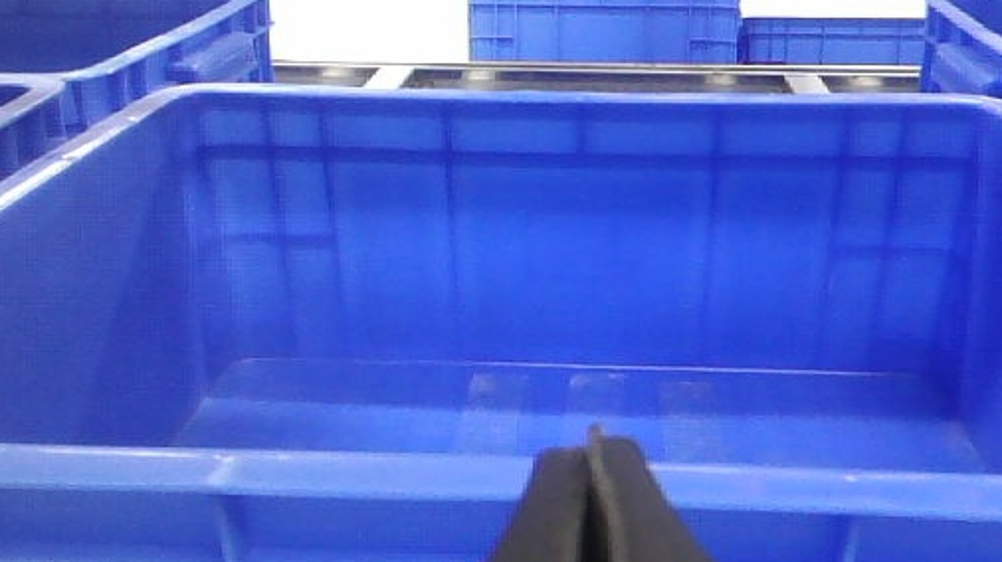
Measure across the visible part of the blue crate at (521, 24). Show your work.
True span ≈ 42.3 cm
Opposite edges: (469, 22), (737, 25)
Span in the image = √((737 - 469)² + (25 - 22)²) = 268 px
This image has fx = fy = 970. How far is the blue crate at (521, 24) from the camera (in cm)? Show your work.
Depth = focal length × true span / span in the image = 970 × 42.3 / 268 = 153.1 cm
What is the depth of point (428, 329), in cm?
55.2
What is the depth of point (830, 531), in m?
0.212
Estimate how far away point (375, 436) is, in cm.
49.9
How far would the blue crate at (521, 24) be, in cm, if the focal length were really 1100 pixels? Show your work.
Depth = focal length × true span / span in the image = 1100 × 42.3 / 268 = 173.6 cm
